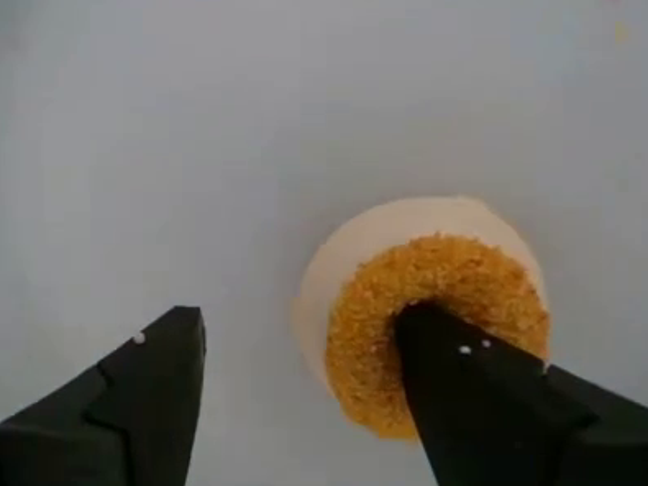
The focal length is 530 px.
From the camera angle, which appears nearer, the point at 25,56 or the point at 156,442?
the point at 156,442

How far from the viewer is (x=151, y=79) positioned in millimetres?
113

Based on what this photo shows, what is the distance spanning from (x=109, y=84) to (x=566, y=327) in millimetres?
110

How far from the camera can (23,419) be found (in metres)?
0.057

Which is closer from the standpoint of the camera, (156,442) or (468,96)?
(156,442)

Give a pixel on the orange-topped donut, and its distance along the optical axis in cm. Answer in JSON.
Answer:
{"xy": [365, 327], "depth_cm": 10.0}

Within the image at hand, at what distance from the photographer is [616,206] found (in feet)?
0.368

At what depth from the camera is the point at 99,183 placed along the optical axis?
118mm

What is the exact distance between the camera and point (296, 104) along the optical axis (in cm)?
11.4

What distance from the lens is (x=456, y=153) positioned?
11.4cm

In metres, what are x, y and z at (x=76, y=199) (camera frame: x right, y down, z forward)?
(-0.058, -0.010, 0.118)

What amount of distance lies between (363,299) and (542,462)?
40 millimetres

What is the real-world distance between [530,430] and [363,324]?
3.7cm

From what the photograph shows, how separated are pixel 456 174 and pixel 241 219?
47 mm

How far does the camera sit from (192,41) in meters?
0.112

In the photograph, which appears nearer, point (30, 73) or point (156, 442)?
point (156, 442)

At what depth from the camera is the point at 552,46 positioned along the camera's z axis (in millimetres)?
108

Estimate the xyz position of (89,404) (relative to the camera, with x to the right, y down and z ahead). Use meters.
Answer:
(-0.028, 0.019, 0.060)
